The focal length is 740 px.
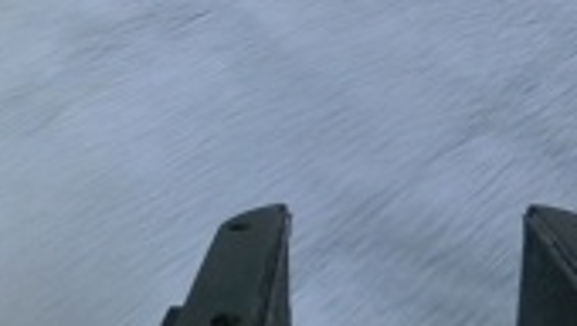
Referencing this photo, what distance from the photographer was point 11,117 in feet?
0.87

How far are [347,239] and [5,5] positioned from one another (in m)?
0.20

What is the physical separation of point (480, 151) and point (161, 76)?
0.375 feet

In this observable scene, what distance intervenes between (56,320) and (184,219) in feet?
0.14

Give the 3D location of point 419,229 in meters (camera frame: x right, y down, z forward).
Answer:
(0.033, 0.017, 0.182)

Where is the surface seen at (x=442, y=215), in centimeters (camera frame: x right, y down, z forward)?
(3.9, 1.3, 18.2)

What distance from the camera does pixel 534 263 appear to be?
95 millimetres

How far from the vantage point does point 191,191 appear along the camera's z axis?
21.4cm

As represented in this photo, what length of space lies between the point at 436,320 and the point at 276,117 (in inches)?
3.39

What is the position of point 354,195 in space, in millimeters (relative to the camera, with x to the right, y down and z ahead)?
(18, 9, 195)

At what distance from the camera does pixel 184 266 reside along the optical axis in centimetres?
19.7

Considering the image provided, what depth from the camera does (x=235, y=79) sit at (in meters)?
0.24

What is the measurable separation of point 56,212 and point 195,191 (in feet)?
0.15

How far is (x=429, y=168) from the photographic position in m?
0.19

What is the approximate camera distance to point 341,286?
178mm

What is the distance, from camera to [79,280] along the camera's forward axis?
205 mm

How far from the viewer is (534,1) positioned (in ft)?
0.73

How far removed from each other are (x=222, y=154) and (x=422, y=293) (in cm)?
7.9
